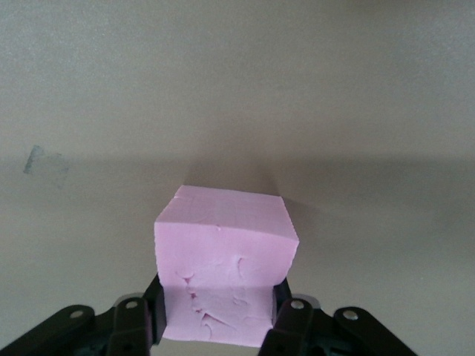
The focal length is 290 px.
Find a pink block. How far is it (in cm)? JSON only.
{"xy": [226, 244], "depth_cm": 11.9}
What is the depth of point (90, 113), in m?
0.166
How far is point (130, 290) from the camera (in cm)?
19.4
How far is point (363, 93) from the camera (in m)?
0.163
